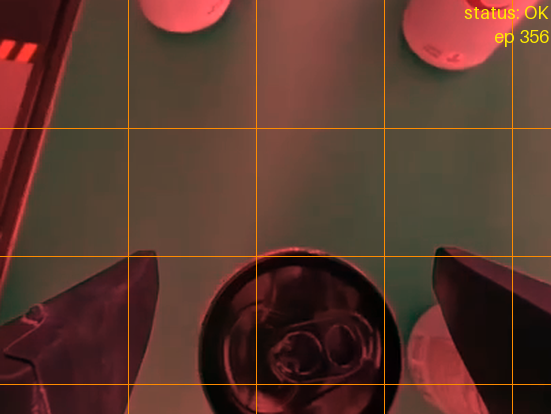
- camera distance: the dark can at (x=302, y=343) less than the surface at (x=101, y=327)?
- no
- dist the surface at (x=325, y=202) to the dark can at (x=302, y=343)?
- Somewhere around 17.2 centimeters.
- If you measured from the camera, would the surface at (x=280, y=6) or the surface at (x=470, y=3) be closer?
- The surface at (x=470, y=3) is closer to the camera.
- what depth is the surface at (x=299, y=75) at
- Approximately 30.0 centimeters.
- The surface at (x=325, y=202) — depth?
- Its depth is about 28.3 centimeters.
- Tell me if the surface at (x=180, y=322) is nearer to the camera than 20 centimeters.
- no
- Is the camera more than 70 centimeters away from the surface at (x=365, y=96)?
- no
